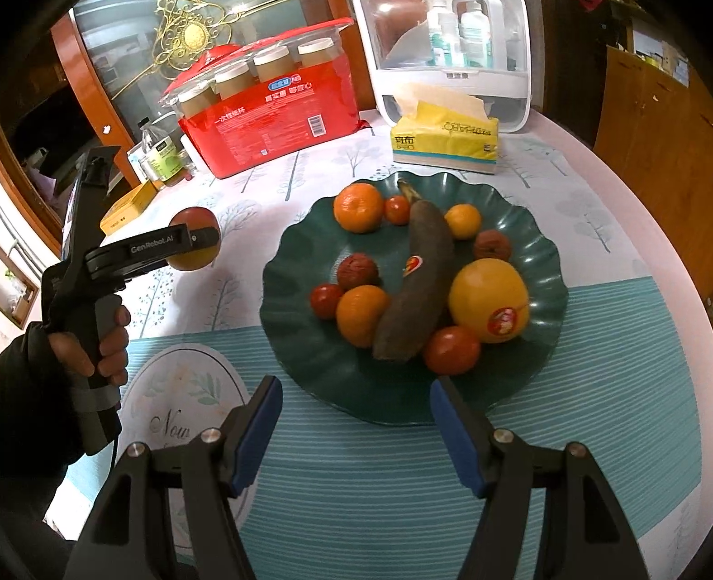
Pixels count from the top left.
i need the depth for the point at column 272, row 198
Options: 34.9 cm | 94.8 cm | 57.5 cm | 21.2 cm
34.9 cm
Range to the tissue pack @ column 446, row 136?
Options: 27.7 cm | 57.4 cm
27.7 cm
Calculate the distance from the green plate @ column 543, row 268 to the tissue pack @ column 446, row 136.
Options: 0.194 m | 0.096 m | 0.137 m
0.194 m
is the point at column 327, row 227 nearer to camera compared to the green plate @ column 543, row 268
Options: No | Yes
No
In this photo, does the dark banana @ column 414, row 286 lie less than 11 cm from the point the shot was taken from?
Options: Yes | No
No
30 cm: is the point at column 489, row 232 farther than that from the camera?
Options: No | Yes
No
